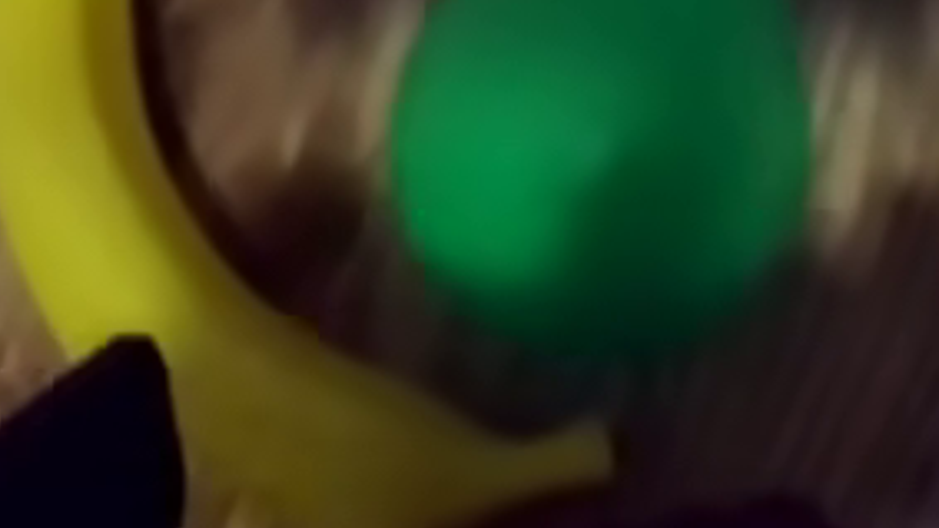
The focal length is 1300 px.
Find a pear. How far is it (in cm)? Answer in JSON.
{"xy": [602, 94], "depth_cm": 17.1}
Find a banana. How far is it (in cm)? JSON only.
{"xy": [340, 453], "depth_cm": 19.3}
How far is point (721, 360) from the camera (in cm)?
21.8
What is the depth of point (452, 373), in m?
0.22
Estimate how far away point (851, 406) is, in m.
0.21
